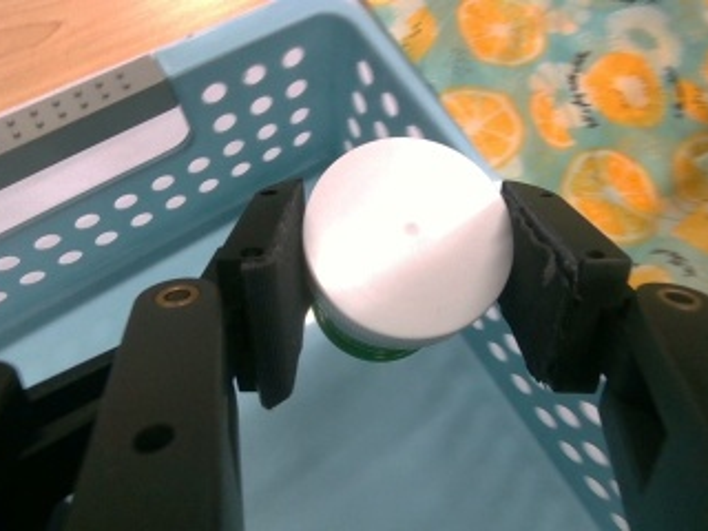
i need the depth for the small jar near [408, 251]
Answer:
83 mm
i need the depth for the light blue perforated basket near [67, 242]
Answer:
177 mm
i need the depth for point [9, 308]
Answer:
186 mm
